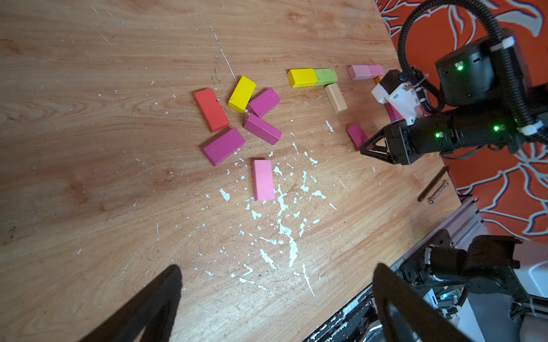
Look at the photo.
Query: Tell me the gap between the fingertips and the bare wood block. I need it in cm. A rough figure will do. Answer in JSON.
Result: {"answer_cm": 40}
